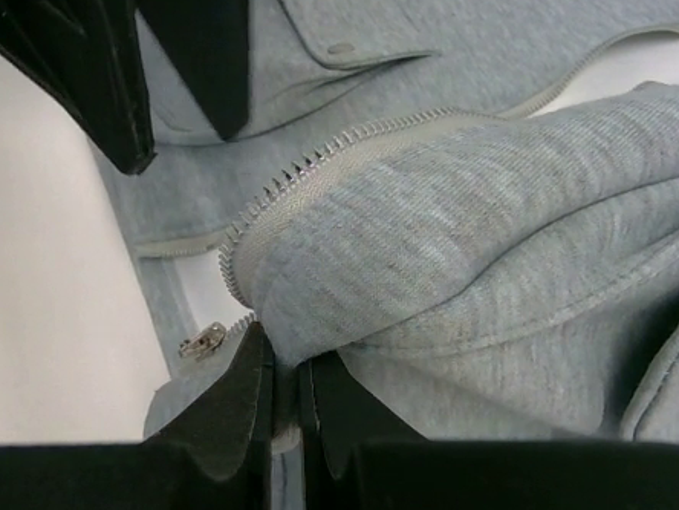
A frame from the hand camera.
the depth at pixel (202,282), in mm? Looks like 321mm.
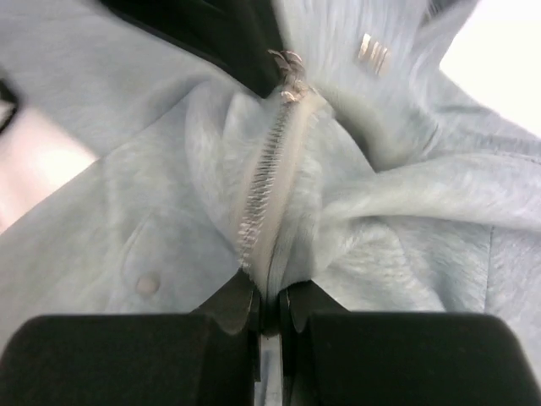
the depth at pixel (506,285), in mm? Looks like 239mm.
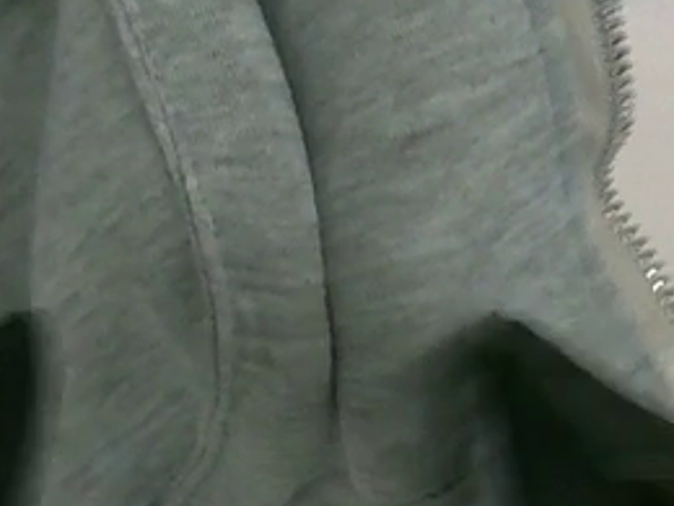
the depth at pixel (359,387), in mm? Looks like 153mm.
